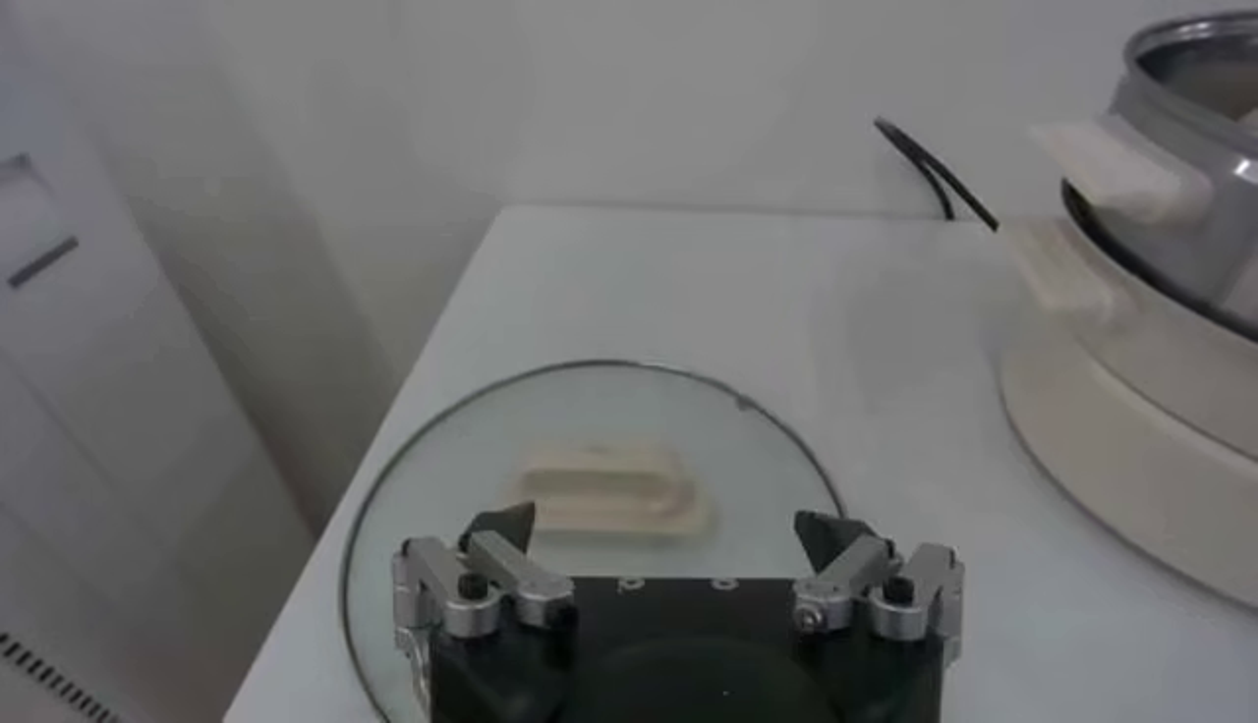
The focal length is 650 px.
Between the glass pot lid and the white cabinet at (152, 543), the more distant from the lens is the white cabinet.
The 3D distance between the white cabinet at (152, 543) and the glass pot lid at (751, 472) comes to 0.57 m.
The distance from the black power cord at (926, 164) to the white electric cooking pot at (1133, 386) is 0.30 m.
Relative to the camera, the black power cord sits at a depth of 0.56 m.
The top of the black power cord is 0.09 m above the work surface.
